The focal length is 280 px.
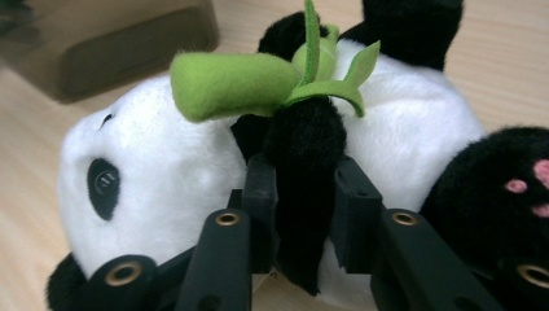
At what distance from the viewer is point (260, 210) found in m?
0.073

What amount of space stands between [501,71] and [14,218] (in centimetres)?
43.8

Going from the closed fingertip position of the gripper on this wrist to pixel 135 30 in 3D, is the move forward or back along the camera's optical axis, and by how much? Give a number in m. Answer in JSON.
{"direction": "forward", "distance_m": 0.155}

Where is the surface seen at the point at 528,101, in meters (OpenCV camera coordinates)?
(0.210, -0.045, 0.229)

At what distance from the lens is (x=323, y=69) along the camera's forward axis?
10.0 cm

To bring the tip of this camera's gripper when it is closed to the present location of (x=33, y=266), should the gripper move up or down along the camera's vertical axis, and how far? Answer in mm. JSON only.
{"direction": "down", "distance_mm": 73}

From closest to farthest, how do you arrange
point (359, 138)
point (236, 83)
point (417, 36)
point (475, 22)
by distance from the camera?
1. point (236, 83)
2. point (359, 138)
3. point (417, 36)
4. point (475, 22)

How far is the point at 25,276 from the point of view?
0.202 meters

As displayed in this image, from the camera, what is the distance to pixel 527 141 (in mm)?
86

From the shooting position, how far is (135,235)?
9.7cm

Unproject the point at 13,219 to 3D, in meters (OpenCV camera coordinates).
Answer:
(-0.214, 0.052, 0.230)

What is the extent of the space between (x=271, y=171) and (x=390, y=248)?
40 millimetres

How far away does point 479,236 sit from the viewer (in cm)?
7.8

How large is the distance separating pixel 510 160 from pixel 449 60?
8.82 inches

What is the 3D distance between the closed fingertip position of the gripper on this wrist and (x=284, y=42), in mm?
72

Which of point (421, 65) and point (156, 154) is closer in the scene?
point (156, 154)

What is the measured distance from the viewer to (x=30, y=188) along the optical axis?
0.246 meters

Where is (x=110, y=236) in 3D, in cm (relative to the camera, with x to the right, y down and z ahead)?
(-5.7, 2.8, 9.8)

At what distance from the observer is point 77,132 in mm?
125

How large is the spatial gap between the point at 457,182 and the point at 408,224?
4.3 centimetres

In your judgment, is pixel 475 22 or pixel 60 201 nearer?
pixel 60 201

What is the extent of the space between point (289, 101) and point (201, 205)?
4.4 cm

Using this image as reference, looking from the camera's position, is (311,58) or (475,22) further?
(475,22)

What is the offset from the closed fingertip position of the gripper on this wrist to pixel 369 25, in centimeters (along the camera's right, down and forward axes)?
(3.9, -7.3, 2.6)

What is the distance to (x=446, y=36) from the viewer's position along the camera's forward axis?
127 millimetres

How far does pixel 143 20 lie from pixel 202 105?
0.247m

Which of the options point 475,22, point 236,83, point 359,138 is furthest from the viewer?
point 475,22
